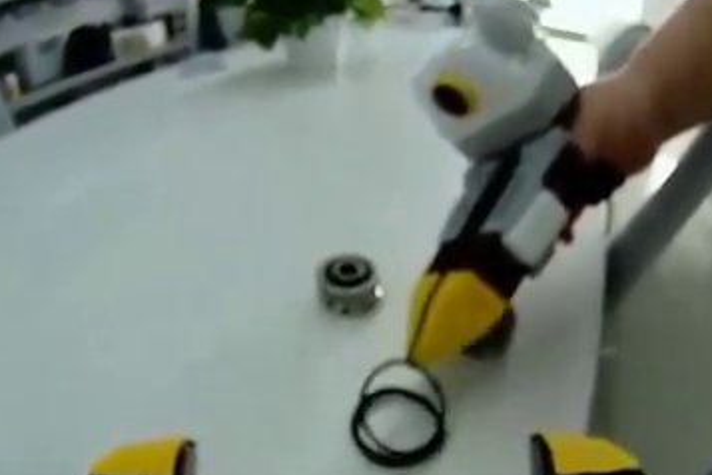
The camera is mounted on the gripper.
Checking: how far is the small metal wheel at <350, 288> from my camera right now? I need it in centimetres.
Close to 25.8cm.
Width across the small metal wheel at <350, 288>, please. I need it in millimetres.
I'd say 40mm.
